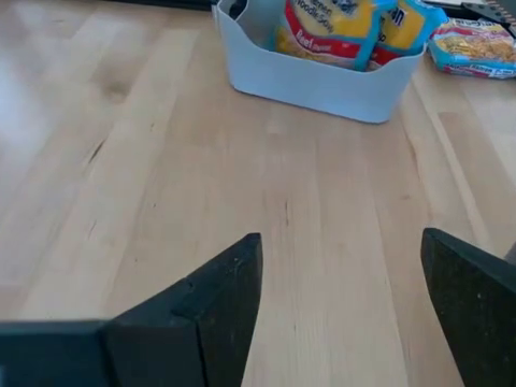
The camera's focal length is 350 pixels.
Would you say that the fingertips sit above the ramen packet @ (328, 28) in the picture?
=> No.
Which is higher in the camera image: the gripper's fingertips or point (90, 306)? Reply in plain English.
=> The gripper's fingertips are higher in the camera image.
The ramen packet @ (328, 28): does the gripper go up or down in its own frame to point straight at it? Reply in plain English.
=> In the end effector's frame, pointing straight at the ramen packet @ (328, 28) requires the gripper to move up.
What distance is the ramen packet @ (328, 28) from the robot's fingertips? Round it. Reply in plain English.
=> The straight-line distance between the gripper tips and the ramen packet @ (328, 28) is 28 centimeters.
